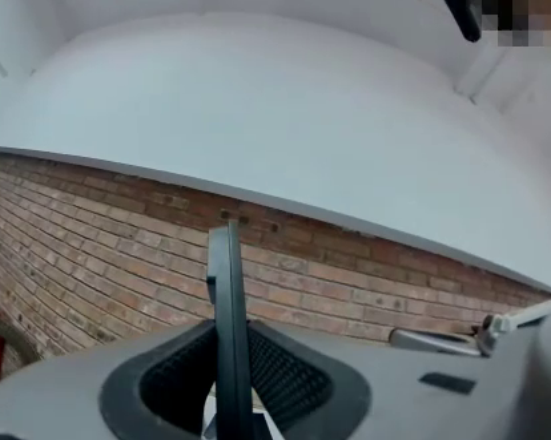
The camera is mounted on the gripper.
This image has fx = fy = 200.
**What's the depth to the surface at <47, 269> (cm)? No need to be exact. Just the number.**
51

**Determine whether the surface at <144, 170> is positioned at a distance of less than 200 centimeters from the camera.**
yes

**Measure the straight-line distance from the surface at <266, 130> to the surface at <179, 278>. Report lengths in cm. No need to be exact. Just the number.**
64

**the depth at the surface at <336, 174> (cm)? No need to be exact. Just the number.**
70

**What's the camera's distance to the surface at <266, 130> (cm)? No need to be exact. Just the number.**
73

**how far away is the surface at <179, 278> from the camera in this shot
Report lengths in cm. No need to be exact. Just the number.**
63

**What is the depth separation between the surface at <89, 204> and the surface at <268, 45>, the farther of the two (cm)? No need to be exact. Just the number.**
33

